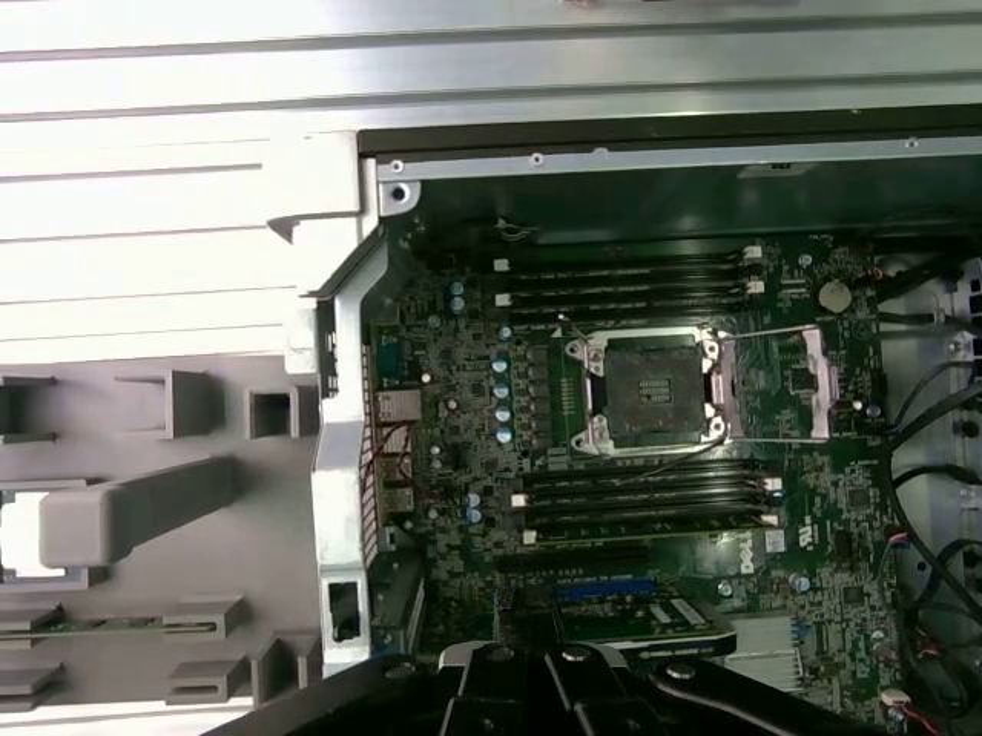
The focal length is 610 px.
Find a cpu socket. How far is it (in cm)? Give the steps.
Location: (652, 391)
Opposite edges: (585, 394), (720, 388)
Size in pixels = √((720 - 585)² + (394 - 388)²) = 135 px
True size ≈ 8.0 cm
Depth = focal length × true size / size in pixels = 610 × 8.0 / 135 = 36.1 cm
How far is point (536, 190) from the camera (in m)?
0.250
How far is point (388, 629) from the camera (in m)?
0.250
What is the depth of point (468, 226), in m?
0.317
